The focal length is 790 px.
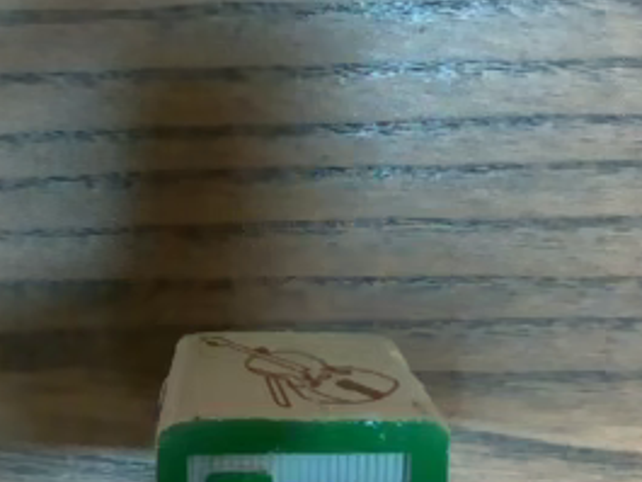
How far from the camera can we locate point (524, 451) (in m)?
0.115

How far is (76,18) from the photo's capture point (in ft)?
0.324

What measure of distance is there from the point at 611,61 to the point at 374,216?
0.124 feet

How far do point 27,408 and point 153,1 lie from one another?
2.25 inches

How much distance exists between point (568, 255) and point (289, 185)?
0.040 m

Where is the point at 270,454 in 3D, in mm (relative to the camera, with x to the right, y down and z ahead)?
(-5, 21, 78)

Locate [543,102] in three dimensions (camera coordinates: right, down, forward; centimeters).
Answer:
(3.0, -1.8, 10.6)

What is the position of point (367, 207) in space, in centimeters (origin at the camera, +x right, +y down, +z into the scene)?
(0.6, -0.5, 10.6)

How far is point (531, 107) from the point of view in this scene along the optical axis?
106 millimetres

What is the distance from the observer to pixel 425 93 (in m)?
0.105

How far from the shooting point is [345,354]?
0.100 metres

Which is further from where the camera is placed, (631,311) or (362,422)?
(631,311)

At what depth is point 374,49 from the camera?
103 mm

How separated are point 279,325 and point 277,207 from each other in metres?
0.016

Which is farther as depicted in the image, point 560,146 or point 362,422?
point 560,146

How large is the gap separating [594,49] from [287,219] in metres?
0.047

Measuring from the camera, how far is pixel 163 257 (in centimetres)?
10.5

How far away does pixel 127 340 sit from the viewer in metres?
0.106

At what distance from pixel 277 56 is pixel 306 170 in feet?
0.050

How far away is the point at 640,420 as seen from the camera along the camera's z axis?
11.6cm

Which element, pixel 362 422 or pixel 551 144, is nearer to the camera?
pixel 362 422
